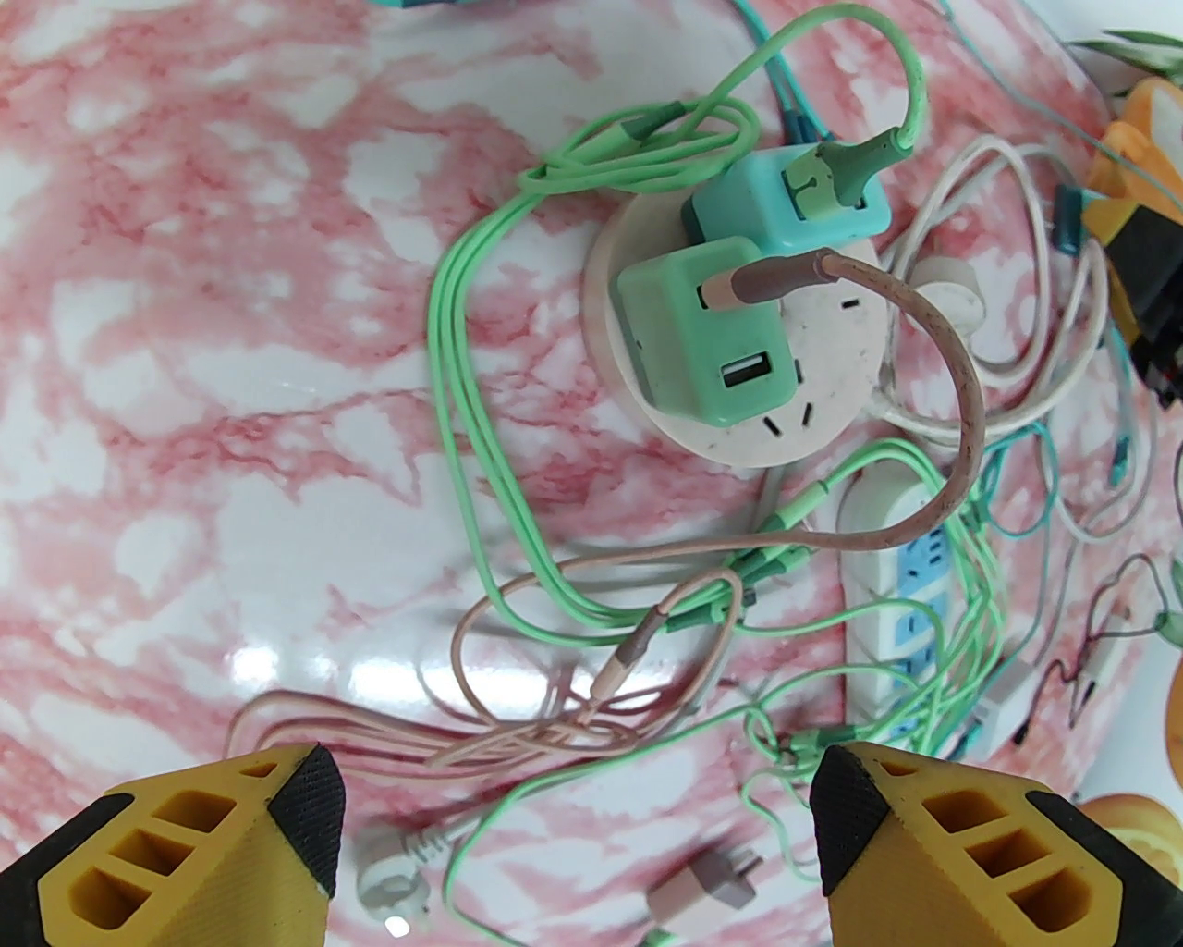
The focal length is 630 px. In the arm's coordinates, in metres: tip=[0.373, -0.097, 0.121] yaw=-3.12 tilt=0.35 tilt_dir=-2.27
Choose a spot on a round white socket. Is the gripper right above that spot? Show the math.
Round white socket: pixel (834, 368)
Where the gripper would land: (457, 544)
Offset right in the picture ~ 0.115 m
Offset up in the picture ~ 0.060 m
Picture right, in the arm's axes = (cos(yaw), sin(yaw)) = (cos(-3.12), sin(-3.12)) = (-1.000, -0.022)
Picture up, in the arm's axes = (-sin(yaw), cos(yaw)) = (0.022, -1.000)
Move = offset right * picture right + offset up * picture up = 0.115 * (-1.000, -0.022) + 0.060 * (0.022, -1.000) = (-0.114, -0.063) m
New position = tip + move = (0.373, -0.097) + (-0.114, -0.063) = (0.259, -0.160) m
Distance to move = sqrt((-0.114)**2 + (-0.063)**2) = 0.130 m
Lined up (within 0.02 m)? 0.130 >= 0.02, so no
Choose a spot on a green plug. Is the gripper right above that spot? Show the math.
Green plug: pixel (707, 337)
Where the gripper would land: (457, 544)
Offset right in the picture ~ 0.046 m
Offset up in the picture ~ 0.066 m
Picture right, in the arm's axes = (cos(yaw), sin(yaw)) = (cos(-3.12), sin(-3.12)) = (-1.000, -0.022)
Picture up, in the arm's axes = (-sin(yaw), cos(yaw)) = (0.022, -1.000)
Move = offset right * picture right + offset up * picture up = 0.046 * (-1.000, -0.022) + 0.066 * (0.022, -1.000) = (-0.045, -0.067) m
New position = tip + move = (0.373, -0.097) + (-0.045, -0.067) = (0.328, -0.164) m
Distance to move = sqrt((-0.045)**2 + (-0.067)**2) = 0.081 m
Lined up (within 0.02 m)? 0.081 >= 0.02, so no
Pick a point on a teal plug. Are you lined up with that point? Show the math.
Teal plug: pixel (786, 199)
Where the gripper would land: (457, 544)
Offset right in the picture ~ 0.067 m
Offset up in the picture ~ 0.100 m
Picture right, in the arm's axes = (cos(yaw), sin(yaw)) = (cos(-3.12), sin(-3.12)) = (-1.000, -0.022)
Picture up, in the arm's axes = (-sin(yaw), cos(yaw)) = (0.022, -1.000)
Move = offset right * picture right + offset up * picture up = 0.067 * (-1.000, -0.022) + 0.100 * (0.022, -1.000) = (-0.065, -0.101) m
New position = tip + move = (0.373, -0.097) + (-0.065, -0.101) = (0.308, -0.198) m
Distance to move = sqrt((-0.065)**2 + (-0.101)**2) = 0.120 m
Lined up (within 0.02 m)? 0.120 >= 0.02, so no
